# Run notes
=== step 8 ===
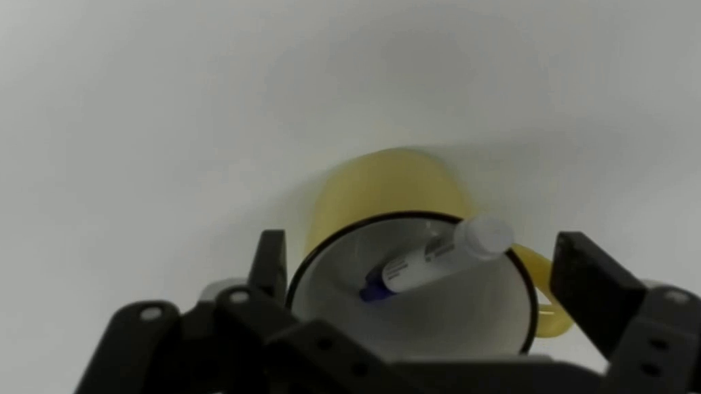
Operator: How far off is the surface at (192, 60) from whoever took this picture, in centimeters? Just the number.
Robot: 23.2
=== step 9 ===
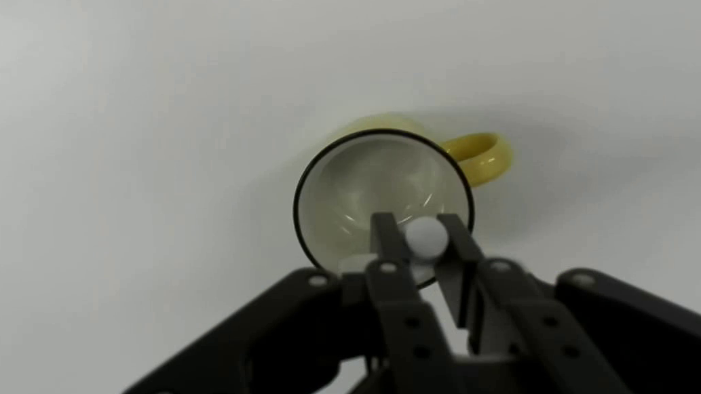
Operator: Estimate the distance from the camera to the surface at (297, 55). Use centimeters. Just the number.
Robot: 32.4
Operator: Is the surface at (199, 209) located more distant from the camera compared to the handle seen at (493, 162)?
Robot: yes
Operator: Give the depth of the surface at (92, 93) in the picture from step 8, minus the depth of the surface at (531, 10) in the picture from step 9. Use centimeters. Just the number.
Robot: -7.2
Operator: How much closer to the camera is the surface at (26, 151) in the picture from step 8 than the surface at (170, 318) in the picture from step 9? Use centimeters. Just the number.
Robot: 14.2
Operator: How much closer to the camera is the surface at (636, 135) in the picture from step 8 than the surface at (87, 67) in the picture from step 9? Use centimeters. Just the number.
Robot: 7.8
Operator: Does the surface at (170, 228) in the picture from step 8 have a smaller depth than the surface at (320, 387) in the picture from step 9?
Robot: no
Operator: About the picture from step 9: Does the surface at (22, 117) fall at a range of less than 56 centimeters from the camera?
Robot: yes
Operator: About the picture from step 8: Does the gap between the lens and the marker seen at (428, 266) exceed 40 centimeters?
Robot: no
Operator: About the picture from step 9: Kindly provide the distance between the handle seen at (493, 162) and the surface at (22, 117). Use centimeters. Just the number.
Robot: 32.0
